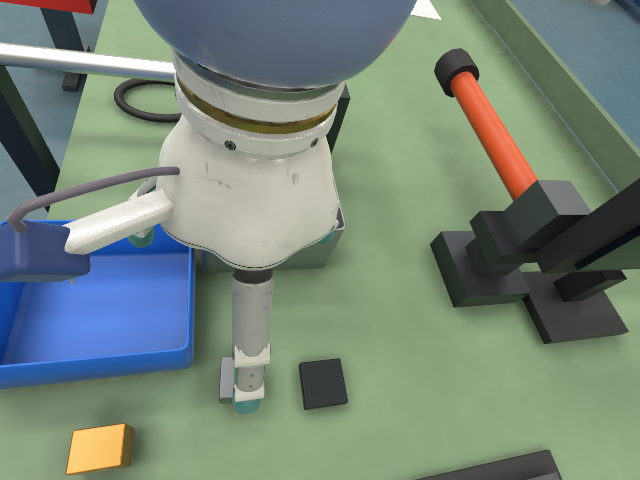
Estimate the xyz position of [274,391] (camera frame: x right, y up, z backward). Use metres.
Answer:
(-0.061, -0.204, -0.480)

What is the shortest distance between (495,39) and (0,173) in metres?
1.962

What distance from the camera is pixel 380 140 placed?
0.821m

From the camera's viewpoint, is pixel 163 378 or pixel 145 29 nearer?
pixel 163 378

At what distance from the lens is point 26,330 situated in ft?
1.476

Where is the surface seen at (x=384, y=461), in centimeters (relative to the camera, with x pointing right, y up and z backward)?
(8.4, -28.9, -46.4)

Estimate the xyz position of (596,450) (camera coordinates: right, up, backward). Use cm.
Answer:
(41.7, -31.8, -53.7)

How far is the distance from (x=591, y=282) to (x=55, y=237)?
0.730m

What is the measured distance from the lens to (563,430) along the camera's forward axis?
1.779 ft

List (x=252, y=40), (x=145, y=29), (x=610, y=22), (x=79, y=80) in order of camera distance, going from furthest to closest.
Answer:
(x=610, y=22)
(x=79, y=80)
(x=145, y=29)
(x=252, y=40)

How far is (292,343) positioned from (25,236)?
17.23 inches

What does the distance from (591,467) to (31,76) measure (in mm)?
2442

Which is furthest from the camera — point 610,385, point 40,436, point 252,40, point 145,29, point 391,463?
point 145,29

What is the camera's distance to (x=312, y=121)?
0.120m

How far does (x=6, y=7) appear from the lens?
195.8 cm

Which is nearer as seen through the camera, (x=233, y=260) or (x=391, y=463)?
(x=233, y=260)

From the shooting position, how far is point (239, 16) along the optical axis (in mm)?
74

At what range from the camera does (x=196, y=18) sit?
3.02 inches

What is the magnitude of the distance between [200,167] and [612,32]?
18.765ft

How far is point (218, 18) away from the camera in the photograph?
0.075 metres

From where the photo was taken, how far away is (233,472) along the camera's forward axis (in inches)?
16.60

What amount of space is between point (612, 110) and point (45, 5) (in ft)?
12.691

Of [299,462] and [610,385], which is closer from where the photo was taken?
[299,462]
